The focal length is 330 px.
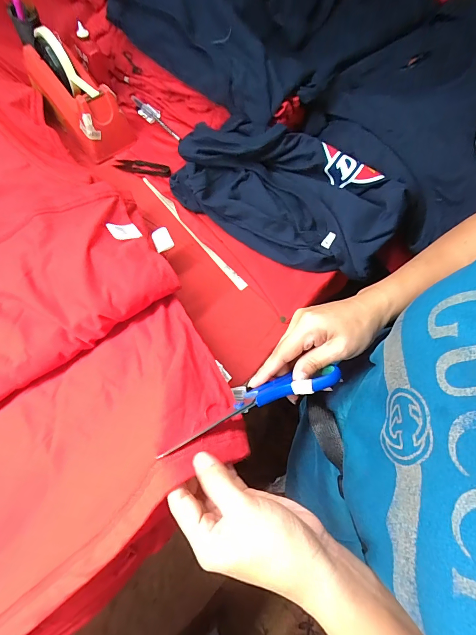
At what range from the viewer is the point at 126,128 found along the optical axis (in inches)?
19.95

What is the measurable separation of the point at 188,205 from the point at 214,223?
0.153 ft

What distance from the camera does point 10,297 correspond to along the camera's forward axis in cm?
34.6

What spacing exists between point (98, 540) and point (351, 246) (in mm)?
430

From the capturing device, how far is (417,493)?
0.197 metres

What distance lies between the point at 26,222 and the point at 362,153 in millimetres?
459

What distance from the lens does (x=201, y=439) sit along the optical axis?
270mm

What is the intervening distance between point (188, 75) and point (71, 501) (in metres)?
0.555

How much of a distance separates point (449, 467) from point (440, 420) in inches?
1.01

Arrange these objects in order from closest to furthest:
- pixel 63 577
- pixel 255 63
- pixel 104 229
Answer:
pixel 63 577, pixel 104 229, pixel 255 63

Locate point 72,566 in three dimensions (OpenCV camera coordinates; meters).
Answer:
(-0.134, 0.203, 0.268)

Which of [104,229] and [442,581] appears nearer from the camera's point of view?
[442,581]

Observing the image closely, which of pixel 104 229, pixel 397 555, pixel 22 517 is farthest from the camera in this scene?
pixel 104 229

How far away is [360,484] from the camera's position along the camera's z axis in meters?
0.251

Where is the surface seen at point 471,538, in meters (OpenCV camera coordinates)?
(0.116, 0.109, 0.163)

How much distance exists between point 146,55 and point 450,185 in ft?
1.665

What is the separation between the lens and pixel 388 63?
0.590 metres

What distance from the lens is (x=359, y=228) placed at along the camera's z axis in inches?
17.96

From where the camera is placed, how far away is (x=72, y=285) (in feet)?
1.151

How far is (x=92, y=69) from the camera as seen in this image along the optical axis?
19.52 inches

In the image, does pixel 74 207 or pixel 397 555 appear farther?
pixel 74 207

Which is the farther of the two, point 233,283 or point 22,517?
point 233,283

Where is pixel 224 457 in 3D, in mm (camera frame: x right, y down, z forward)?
(-11, 117, 275)
